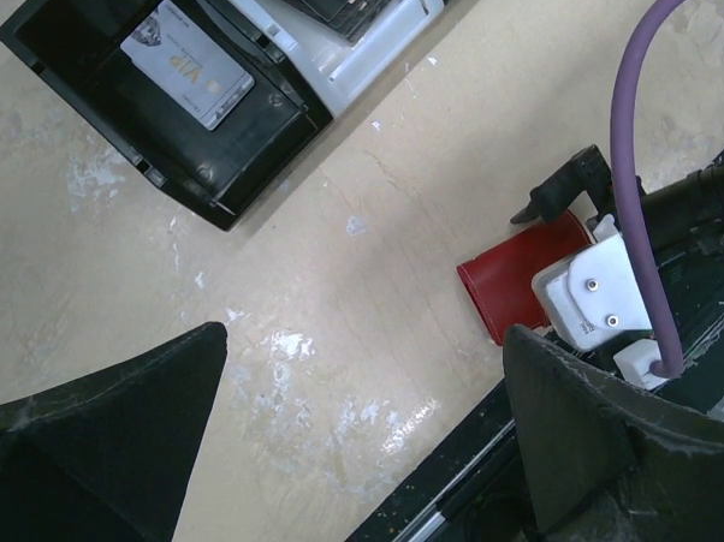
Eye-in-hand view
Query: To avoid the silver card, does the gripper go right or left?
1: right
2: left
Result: 1
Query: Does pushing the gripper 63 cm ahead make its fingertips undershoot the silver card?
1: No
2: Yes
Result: 1
